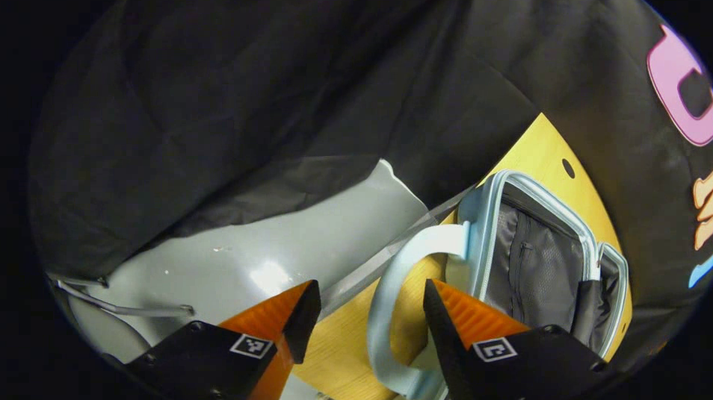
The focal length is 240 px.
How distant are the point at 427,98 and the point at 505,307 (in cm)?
69.0

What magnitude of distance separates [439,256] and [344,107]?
490mm

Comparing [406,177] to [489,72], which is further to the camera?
[406,177]

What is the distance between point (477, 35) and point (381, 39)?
11.29 inches

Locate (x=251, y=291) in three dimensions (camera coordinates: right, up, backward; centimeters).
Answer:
(-31.2, -30.4, -60.8)

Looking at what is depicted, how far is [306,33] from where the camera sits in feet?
0.882

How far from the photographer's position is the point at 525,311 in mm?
162

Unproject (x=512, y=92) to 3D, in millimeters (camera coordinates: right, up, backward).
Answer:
(416, 331, -482)

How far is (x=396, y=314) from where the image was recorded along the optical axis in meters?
0.153

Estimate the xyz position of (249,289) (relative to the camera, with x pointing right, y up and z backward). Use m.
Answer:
(-0.317, -0.297, -0.608)

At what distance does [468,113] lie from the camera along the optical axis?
61.6cm

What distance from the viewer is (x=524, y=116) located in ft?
1.650

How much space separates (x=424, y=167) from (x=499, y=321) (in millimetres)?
818

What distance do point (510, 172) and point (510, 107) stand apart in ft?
1.711

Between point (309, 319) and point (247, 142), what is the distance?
41.5 centimetres

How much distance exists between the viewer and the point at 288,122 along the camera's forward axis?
458 mm

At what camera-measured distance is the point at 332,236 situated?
29.57 inches

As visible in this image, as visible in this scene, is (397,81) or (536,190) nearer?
(536,190)

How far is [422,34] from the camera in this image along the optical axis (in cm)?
42.7

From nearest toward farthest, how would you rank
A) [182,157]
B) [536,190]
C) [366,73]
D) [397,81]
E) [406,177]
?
[536,190]
[182,157]
[366,73]
[397,81]
[406,177]

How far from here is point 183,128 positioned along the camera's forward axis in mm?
281

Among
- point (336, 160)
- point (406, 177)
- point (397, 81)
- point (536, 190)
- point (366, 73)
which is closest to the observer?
point (536, 190)

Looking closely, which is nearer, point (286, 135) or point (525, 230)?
point (525, 230)
